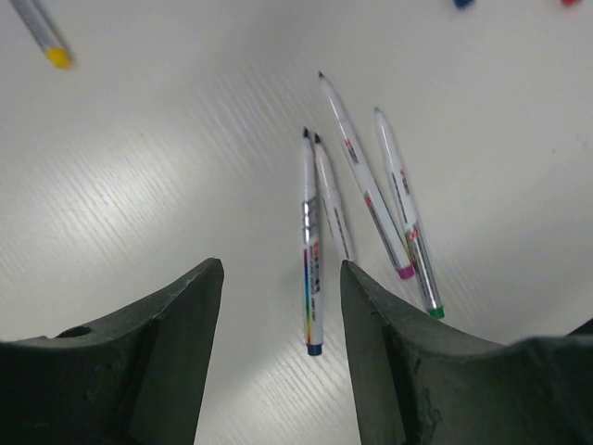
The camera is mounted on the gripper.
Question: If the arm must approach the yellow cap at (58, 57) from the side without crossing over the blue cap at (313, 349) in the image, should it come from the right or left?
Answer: left

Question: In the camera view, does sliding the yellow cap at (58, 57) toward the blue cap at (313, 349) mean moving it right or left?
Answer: right

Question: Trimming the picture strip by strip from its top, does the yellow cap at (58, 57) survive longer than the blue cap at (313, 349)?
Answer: no

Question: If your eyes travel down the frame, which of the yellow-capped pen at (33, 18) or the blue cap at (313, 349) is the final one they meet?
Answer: the blue cap

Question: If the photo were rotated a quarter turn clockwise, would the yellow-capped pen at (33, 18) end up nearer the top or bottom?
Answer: top

